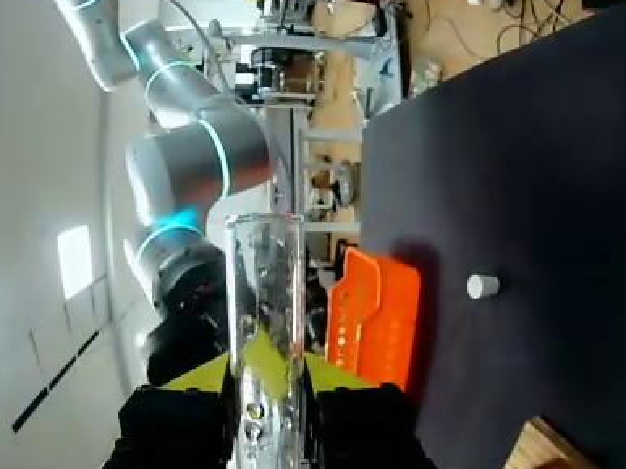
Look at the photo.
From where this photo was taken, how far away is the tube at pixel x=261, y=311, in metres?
0.098
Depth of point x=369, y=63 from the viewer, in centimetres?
217.2
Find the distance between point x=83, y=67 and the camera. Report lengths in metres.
2.519
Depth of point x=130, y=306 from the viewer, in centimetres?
389.4
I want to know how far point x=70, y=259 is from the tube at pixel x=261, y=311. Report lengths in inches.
126.9
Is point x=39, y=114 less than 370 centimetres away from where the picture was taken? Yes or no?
yes
